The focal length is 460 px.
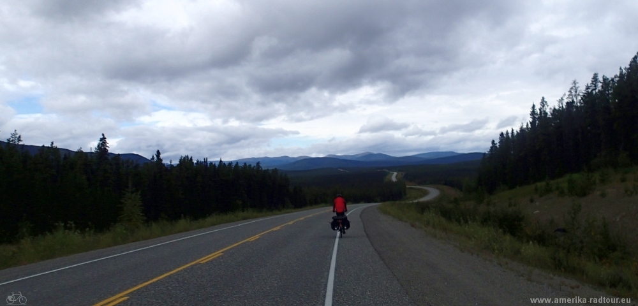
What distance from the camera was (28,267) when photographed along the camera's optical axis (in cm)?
1220

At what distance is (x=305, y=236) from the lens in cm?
1875

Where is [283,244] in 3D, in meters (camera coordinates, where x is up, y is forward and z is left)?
(-3.14, 15.80, 1.22)

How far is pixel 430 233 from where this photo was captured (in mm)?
19922

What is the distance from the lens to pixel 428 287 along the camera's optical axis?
8.60m

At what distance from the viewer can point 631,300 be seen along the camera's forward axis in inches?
340

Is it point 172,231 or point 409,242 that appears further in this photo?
point 172,231

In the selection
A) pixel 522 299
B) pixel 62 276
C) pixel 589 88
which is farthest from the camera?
pixel 589 88

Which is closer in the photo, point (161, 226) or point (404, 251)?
point (404, 251)

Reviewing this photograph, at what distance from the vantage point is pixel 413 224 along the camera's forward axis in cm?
2555

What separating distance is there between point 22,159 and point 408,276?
6440 cm

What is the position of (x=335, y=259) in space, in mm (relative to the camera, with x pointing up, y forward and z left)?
(-2823, 12164, -430)

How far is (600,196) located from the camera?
126ft

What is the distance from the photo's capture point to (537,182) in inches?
3034

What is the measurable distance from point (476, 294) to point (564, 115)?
3145 inches

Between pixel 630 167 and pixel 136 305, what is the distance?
57.3m

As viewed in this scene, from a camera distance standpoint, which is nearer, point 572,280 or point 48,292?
point 48,292

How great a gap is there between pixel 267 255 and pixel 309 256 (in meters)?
1.18

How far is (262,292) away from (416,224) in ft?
60.6

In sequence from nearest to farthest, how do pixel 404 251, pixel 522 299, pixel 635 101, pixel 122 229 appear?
1. pixel 522 299
2. pixel 404 251
3. pixel 122 229
4. pixel 635 101

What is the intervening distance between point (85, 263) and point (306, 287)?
7034 millimetres

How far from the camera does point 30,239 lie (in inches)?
764

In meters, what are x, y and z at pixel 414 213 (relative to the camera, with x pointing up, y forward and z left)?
(-4.61, 34.88, -7.22)
